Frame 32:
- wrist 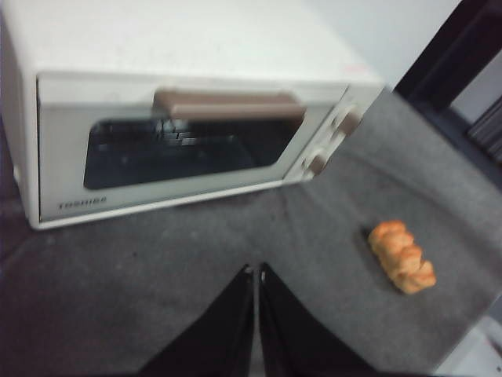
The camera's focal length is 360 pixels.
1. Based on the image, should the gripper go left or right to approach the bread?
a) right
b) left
a
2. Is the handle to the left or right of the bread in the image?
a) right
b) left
b
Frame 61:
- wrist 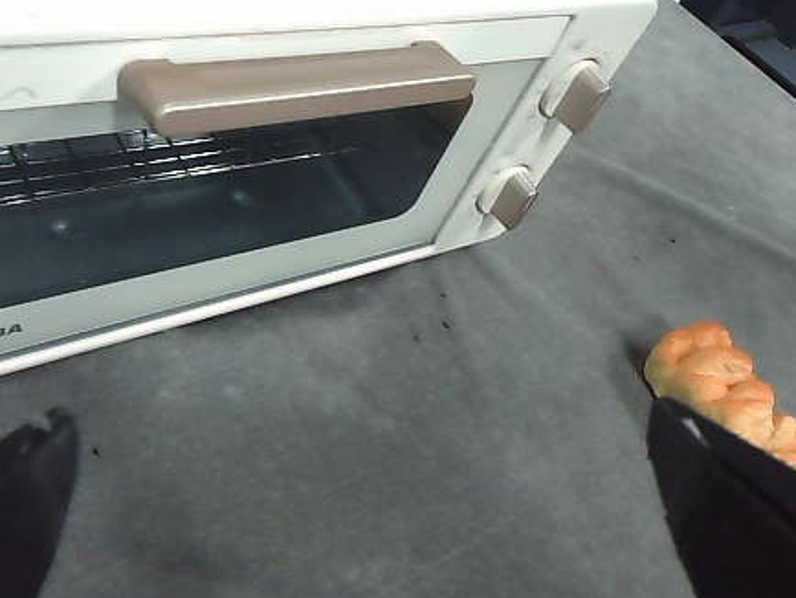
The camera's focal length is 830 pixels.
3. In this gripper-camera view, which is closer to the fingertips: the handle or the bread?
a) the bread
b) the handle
b
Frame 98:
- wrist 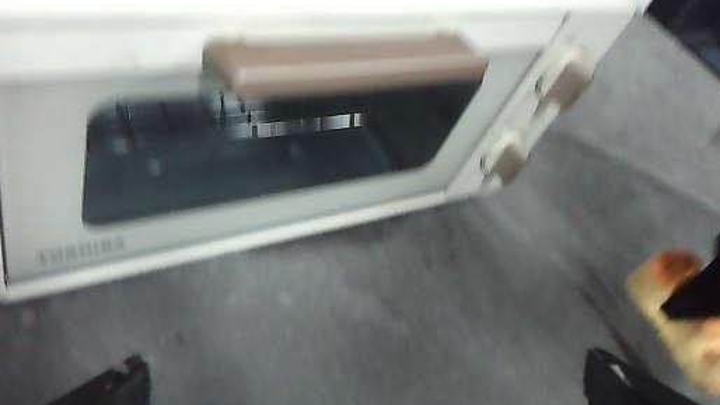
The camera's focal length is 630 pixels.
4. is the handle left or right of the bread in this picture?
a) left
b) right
a
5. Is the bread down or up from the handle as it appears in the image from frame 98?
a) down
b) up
a
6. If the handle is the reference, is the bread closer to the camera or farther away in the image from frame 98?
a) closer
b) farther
b
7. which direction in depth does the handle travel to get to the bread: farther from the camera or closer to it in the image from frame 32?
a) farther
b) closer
a
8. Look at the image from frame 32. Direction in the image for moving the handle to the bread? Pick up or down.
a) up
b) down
b
